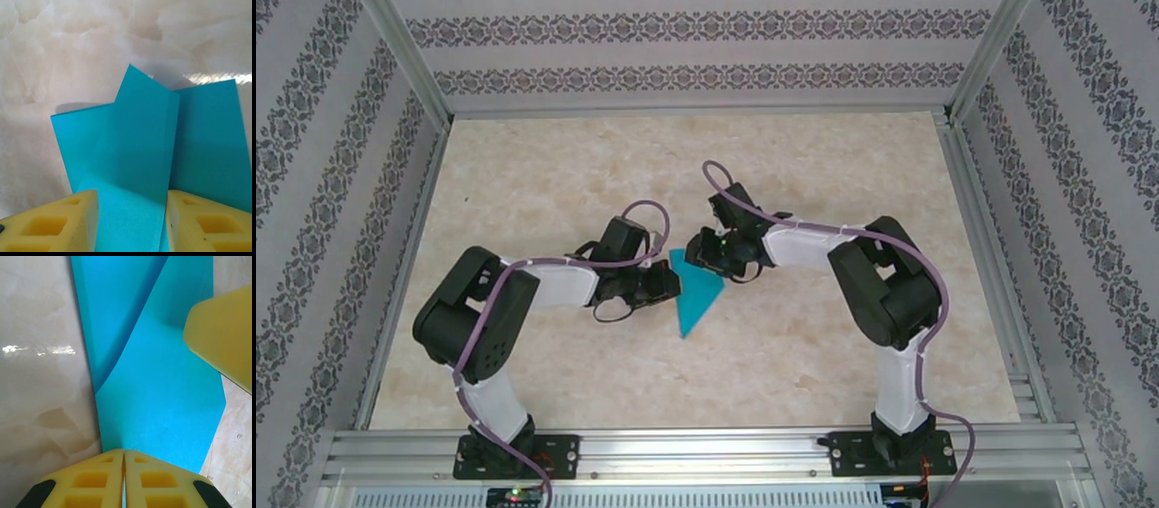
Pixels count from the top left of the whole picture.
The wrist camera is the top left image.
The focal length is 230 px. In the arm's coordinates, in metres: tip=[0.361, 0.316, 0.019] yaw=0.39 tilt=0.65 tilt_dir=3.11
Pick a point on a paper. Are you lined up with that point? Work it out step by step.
Paper: at (143, 140)
Spot straight below the gripper: (140, 193)
Error right in the picture ≈ 0.001 m
Error up in the picture ≈ 0.024 m
Picture right, in the arm's axes = (cos(yaw), sin(yaw)) = (cos(0.39), sin(0.39)) = (0.925, 0.380)
Picture up, in the arm's axes = (-sin(yaw), cos(yaw)) = (-0.380, 0.925)
Move = error right × picture right + error up × picture up = 0.001 × (0.925, 0.380) + 0.024 × (-0.380, 0.925) = (-0.008, 0.023) m
New position = tip + move = (0.361, 0.316) + (-0.008, 0.023) = (0.353, 0.339) m
Distance to move = √((-0.008)² + 0.023²) = 0.024 m
Lined up (within 0.02 m)? 0.024 ≥ 0.02, so no
